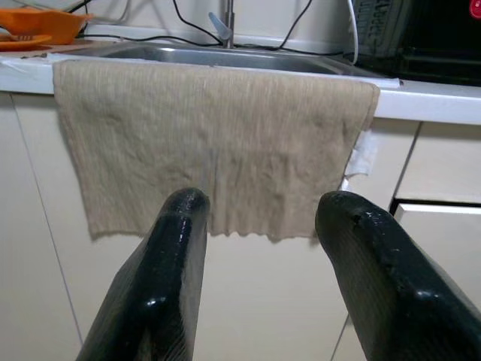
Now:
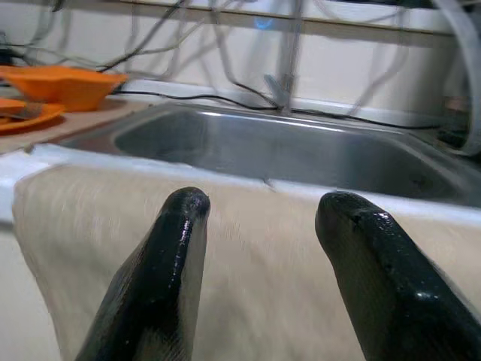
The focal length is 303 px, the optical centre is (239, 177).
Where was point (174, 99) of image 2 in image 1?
[133, 41]
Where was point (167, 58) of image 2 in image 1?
[123, 1]
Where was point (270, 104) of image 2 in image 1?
[216, 41]
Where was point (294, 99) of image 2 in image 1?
[236, 36]
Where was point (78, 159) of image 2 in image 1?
[83, 59]
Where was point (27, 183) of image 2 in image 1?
[59, 64]
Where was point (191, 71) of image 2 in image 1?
[145, 14]
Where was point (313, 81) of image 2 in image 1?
[249, 19]
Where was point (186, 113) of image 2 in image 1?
[146, 49]
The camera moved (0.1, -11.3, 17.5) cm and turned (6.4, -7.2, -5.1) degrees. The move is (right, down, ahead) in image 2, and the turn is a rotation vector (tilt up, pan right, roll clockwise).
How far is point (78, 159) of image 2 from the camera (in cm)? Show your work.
Same point in image 1: (83, 59)
Lens distortion: small
Corrected for the turn = (83, 59) rotated by (-6.4, 7.2, 5.1) degrees = (142, 91)
Disparity in y = 91 − 159 = -68 px
Pixels from centre = 91 − 177 = -86 px
Depth = (focal length × move down − pixels from centre × move ahead) ÷ disparity = (303 × (-11.3) − (-86) × 17.5) ÷ (-68) = (-3423.9 − (-1505)) ÷ (-68) = -1918.9 ÷ (-68) = 28.2 cm
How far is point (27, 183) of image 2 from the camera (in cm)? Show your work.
Same point in image 1: (59, 64)
Lens distortion: small
Corrected for the turn = (59, 64) rotated by (-6.4, 7.2, 5.1) degrees = (120, 94)
Disparity in x = 120 − 27 = 93 px
Pixels from centre = 120 − 239 = -119 px
Depth = (focal length × move right − pixels from centre × move ahead) ÷ disparity = (303 × 0.1 − (-119) × 17.5) ÷ 93 = (30.3 − (-2082.5)) ÷ 93 = 2112.8 ÷ 93 = 22.7 cm
